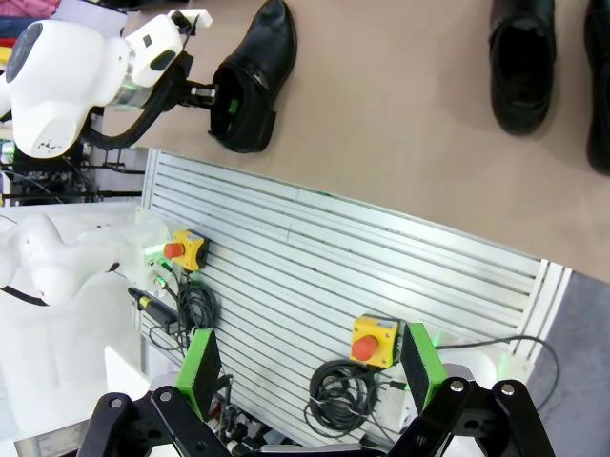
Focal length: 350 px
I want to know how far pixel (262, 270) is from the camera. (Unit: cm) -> 75.6 centimetres
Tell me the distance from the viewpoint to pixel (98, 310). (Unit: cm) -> 181.3 centimetres
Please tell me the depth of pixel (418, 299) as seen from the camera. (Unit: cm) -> 58.9 centimetres
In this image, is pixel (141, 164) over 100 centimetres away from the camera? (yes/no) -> Yes
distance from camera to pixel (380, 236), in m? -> 0.615 metres
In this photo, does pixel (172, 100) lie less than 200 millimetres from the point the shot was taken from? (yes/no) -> No
